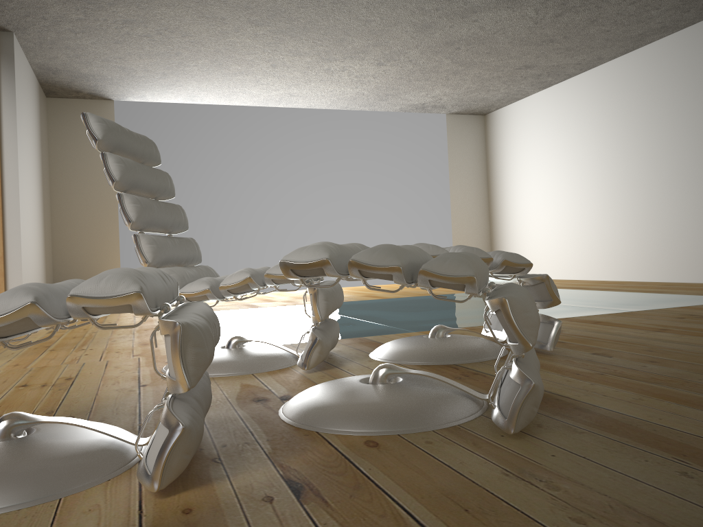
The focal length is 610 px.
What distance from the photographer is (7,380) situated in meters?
2.27

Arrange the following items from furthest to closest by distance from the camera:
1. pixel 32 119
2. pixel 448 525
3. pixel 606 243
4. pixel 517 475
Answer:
pixel 606 243
pixel 32 119
pixel 517 475
pixel 448 525

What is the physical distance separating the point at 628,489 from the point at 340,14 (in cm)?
479

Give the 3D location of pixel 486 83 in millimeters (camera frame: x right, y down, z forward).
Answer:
(1647, -1977, 7430)

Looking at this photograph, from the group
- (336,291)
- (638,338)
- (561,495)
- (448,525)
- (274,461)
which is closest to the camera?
(448,525)

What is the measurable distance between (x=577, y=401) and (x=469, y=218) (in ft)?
24.9

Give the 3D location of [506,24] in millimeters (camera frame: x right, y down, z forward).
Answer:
(1405, -2006, 5524)

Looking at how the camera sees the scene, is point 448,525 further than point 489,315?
No

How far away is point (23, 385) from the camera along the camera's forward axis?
215 centimetres

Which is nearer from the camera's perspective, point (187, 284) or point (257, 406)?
point (257, 406)

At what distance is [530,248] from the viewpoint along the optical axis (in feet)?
27.1

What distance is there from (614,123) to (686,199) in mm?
1271

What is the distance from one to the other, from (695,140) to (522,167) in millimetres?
2718

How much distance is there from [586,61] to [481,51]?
1.37 meters

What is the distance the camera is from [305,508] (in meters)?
0.97

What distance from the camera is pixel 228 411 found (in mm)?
1630

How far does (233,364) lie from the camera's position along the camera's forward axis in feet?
7.18

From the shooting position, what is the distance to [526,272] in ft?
7.44

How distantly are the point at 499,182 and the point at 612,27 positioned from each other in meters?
3.36

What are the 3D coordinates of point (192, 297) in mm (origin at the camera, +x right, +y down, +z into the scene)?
(-565, 186, 2164)

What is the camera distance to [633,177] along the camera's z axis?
652 centimetres

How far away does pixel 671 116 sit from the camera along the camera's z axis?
603 centimetres
